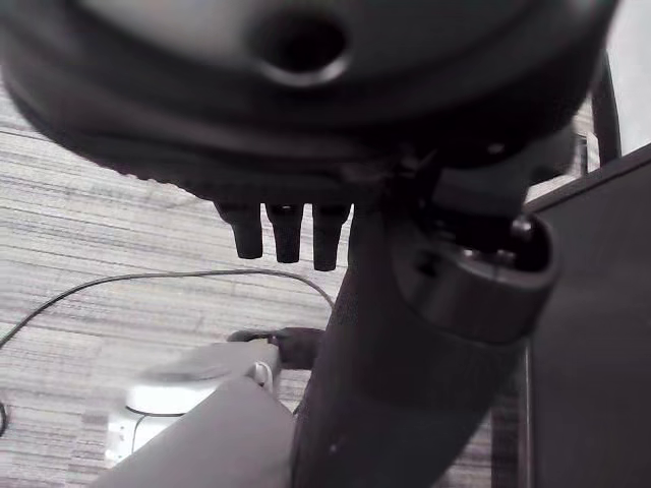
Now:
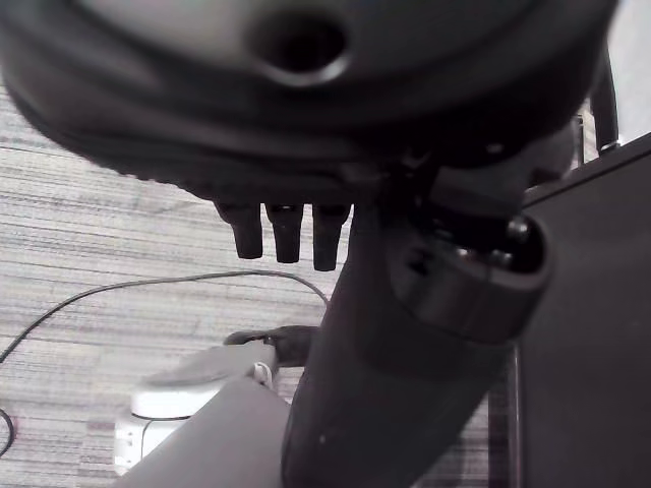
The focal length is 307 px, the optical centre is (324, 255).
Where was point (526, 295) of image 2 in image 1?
[533, 294]
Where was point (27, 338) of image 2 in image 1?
[29, 325]
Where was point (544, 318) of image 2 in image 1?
[555, 318]
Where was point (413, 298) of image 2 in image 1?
[418, 299]
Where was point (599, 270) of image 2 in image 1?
[609, 268]
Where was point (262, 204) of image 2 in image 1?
on the gripper
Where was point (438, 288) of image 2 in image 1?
[444, 289]
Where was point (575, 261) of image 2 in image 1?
[583, 259]
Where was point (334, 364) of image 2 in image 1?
on the gripper
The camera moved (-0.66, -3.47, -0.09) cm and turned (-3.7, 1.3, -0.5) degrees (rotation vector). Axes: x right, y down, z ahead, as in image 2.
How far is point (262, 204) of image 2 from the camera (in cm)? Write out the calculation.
Same point in image 1: it moves with the camera, so can't triangulate
Estimated depth: about 6.5 cm
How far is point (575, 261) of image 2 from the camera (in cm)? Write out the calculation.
Same point in image 1: (583, 259)
Lens distortion: small
Without the rotation = (583, 259) rotated by (3.7, -1.3, 0.5) degrees = (572, 241)
Parallax in y = 241 - 261 = -20 px
Pixels from centre = 241 - 255 = -14 px
Depth = (focal length * move down - pixels from centre * move ahead) / parallax = (307 * (-3.47) - (-14) * (-0.09)) / (-20) = (-1065.29 - 1.26) / (-20) = -1066.55 / (-20) = 53.3 cm
